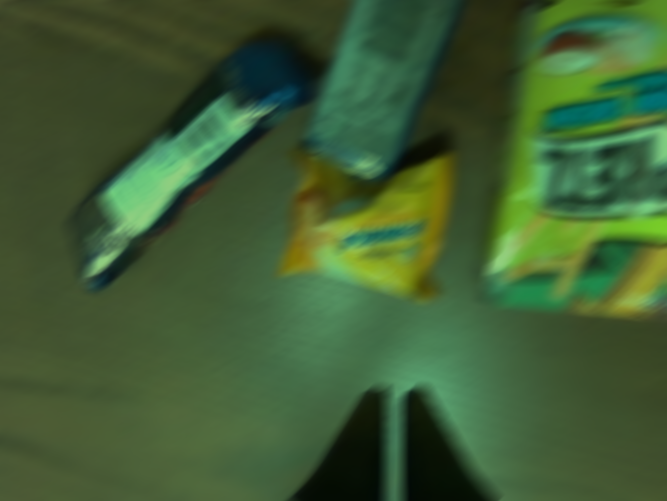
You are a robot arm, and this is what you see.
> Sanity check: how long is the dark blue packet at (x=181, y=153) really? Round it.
roughly 0.14 metres
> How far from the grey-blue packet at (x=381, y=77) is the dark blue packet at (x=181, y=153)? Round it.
roughly 0.09 metres
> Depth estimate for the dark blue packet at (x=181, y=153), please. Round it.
roughly 0.18 metres
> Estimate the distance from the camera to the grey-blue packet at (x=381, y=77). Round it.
roughly 0.18 metres
